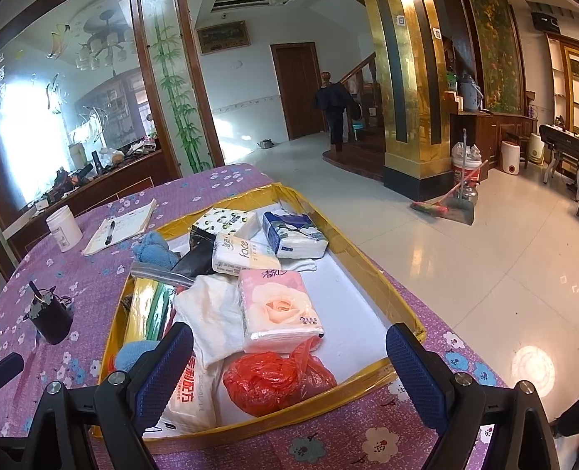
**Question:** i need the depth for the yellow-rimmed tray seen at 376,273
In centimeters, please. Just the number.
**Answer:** 17.7

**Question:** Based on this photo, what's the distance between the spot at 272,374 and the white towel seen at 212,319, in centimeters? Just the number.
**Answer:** 7.0

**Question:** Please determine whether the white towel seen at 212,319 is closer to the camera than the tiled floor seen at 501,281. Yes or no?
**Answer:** Yes.

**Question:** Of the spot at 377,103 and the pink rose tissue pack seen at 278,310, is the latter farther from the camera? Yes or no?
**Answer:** No.

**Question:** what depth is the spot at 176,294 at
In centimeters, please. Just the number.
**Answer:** 19.7

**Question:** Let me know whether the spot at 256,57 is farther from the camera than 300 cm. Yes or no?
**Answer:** Yes.

